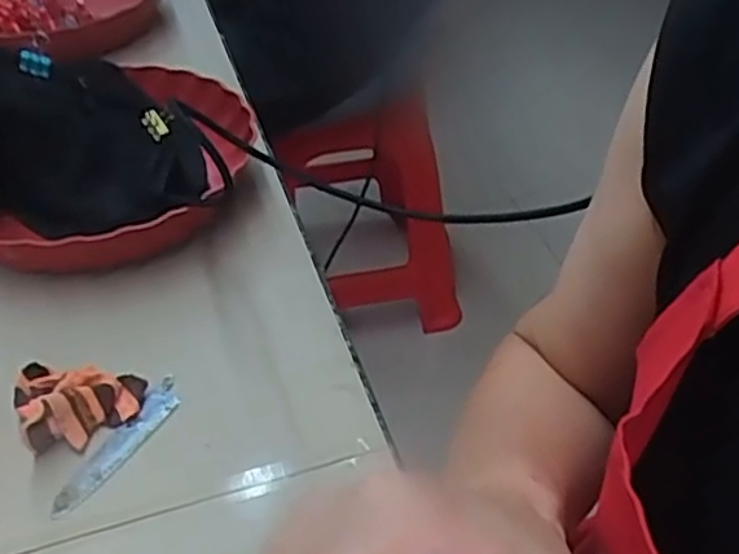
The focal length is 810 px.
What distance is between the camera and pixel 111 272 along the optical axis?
0.58 m

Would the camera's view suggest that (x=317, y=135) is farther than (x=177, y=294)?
Yes

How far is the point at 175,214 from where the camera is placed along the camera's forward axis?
556 mm

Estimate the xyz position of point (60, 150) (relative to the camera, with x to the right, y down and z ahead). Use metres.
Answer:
(-0.226, -0.092, 0.601)

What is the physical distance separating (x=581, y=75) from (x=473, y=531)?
1388 millimetres

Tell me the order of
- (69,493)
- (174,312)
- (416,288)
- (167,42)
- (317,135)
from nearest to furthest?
(69,493), (174,312), (167,42), (317,135), (416,288)

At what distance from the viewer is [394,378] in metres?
1.49

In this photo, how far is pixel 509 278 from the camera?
5.026 feet

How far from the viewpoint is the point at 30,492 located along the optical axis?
1.505ft

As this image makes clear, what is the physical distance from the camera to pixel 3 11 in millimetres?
867

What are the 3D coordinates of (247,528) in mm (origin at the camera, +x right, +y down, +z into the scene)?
(-64, 133, 432)

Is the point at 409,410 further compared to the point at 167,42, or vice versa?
the point at 409,410

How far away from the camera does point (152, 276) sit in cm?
59.7

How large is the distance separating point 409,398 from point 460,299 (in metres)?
0.21

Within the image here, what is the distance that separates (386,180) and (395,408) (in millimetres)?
427

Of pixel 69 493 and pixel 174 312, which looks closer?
pixel 69 493

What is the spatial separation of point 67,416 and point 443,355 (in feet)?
3.65

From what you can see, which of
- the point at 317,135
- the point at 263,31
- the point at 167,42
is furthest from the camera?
the point at 317,135

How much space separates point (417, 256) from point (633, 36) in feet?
1.94

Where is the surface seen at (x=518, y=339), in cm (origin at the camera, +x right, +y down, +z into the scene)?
(7.5, 3.2, 40.8)

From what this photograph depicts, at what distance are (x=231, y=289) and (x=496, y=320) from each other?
1036mm

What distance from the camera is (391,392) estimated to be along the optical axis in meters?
1.50

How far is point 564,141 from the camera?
1514mm
